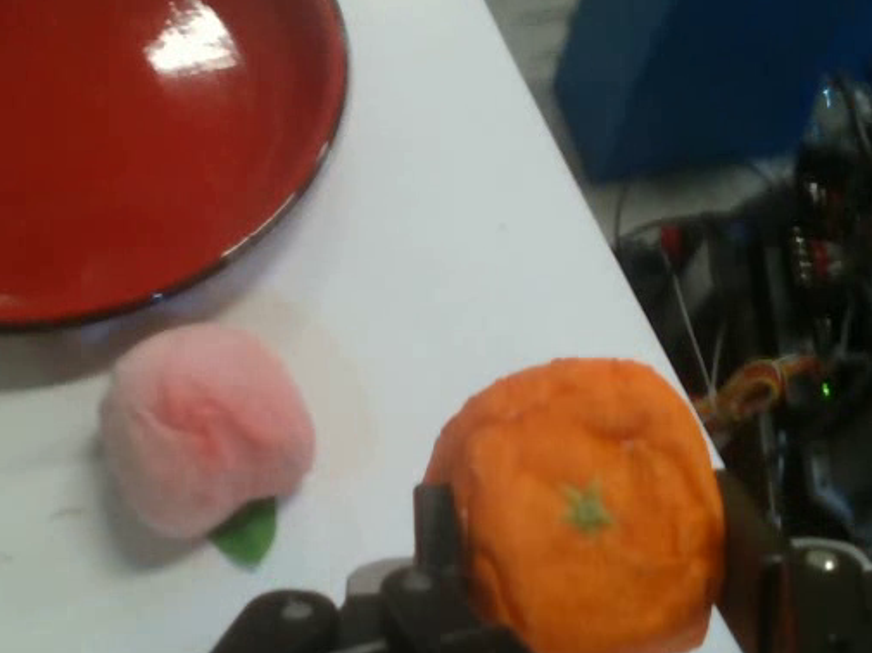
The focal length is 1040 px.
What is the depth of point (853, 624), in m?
0.117
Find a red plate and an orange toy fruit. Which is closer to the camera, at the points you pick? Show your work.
Red plate: at (76, 123), depth ≈ 44.2 cm
Orange toy fruit: at (575, 465), depth ≈ 16.7 cm
Compare the depths: 16.7 < 44.2
Closer: orange toy fruit
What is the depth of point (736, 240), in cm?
78.5
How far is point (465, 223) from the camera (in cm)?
44.6
